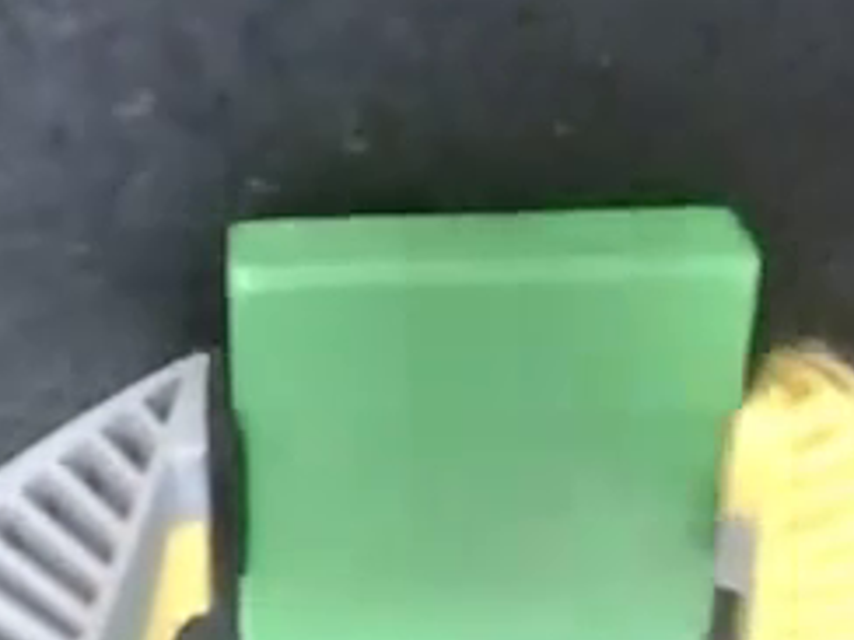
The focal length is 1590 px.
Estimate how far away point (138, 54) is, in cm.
10.4
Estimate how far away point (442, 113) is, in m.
0.106
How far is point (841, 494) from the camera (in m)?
0.104
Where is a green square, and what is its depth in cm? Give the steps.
Position in the image: (491, 519)
Edges: (238, 453), (724, 436)
Size in pixels = √((724 - 238)² + (453 - 436)²) = 486 px
Actual size ≈ 3.3 cm
Distance = focal length · actual size / size in pixels = 1590 · 3.3 / 486 = 10.8 cm
